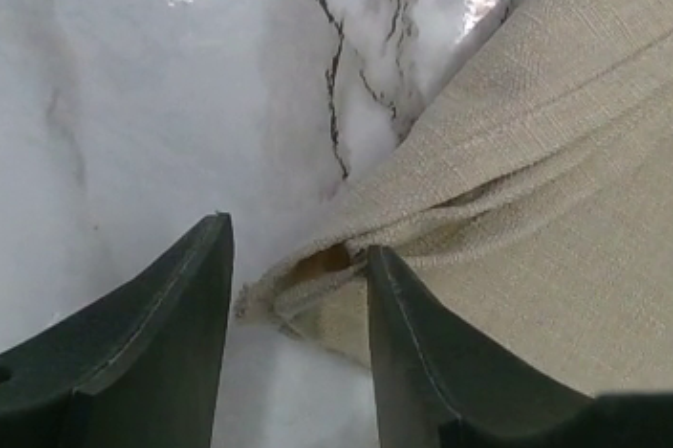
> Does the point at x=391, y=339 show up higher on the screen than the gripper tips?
No.
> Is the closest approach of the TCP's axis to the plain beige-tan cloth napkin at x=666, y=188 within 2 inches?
No.
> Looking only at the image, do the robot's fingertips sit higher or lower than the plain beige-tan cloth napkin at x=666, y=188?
In the image, the robot's fingertips appear lower than the plain beige-tan cloth napkin at x=666, y=188.
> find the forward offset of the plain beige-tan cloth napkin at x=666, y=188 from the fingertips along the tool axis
Projected onto the approach axis, the distance from the fingertips to the plain beige-tan cloth napkin at x=666, y=188 comes to 3.9 centimeters.
